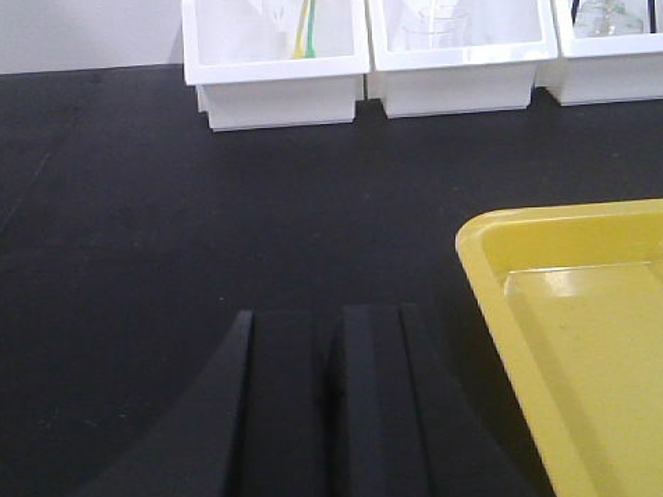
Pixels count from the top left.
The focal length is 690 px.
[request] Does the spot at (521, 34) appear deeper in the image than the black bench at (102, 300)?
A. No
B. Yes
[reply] B.
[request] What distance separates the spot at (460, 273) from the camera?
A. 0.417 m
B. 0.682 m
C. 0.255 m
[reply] A.
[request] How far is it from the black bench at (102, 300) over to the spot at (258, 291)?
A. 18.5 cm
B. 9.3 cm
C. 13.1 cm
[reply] B.
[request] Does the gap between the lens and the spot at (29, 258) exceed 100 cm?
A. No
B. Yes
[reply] A.
